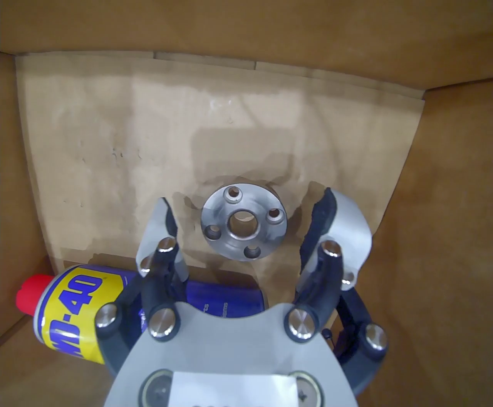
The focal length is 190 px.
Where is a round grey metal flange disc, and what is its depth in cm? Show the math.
Position in the image: (235, 237)
Edges: (201, 222), (286, 222)
Apparent size = 286 − 201 = 85 px
Physical size ≈ 5.2 cm
Distance from the camera = focal length × physical size ÷ apparent size = 190 × 5.2 ÷ 85 = 11.6 cm
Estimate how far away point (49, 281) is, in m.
0.135
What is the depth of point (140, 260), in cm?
8.3
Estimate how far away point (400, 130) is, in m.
0.113
